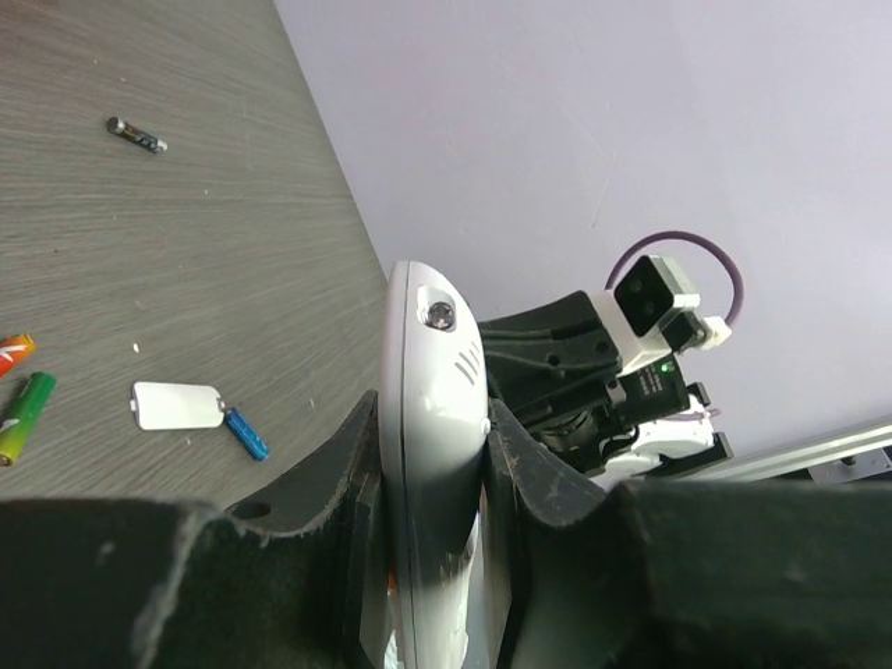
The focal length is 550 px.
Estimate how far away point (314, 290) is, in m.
0.559
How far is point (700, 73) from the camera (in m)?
0.722
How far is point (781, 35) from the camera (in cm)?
69.9
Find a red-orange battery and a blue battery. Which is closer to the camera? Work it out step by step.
Red-orange battery: at (20, 347), depth ≈ 23.4 cm
Blue battery: at (233, 418), depth ≈ 35.8 cm
Depths: 23.4 < 35.8
Answer: red-orange battery
